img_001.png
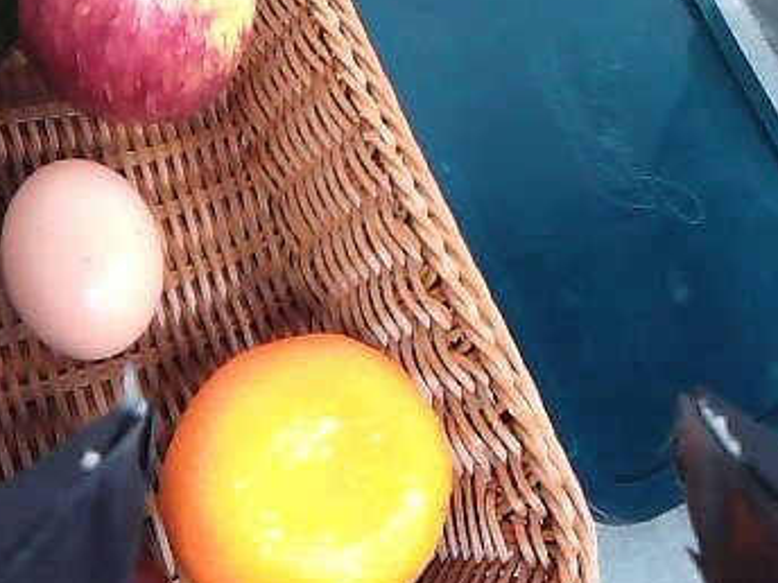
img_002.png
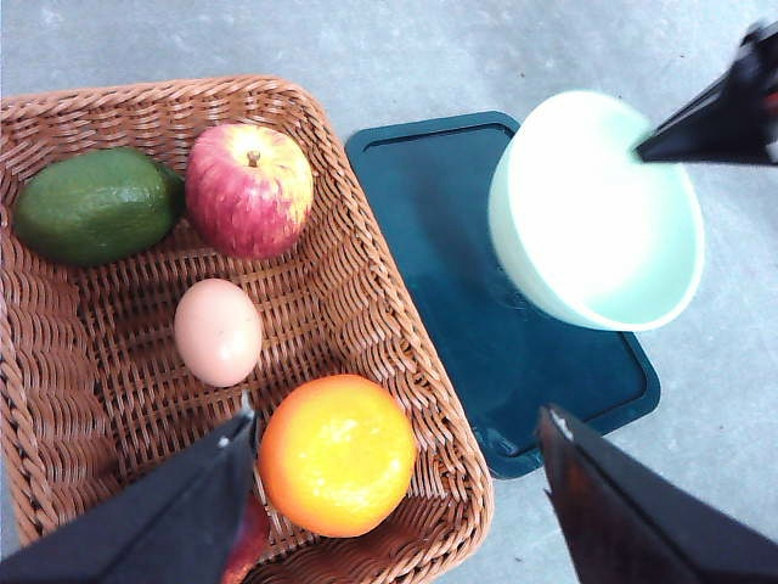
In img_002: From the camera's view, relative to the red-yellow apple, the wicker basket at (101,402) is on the left.
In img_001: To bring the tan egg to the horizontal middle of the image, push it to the right.
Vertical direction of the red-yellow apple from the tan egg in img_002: up
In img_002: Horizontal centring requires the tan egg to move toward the right.
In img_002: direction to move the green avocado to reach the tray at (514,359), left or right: right
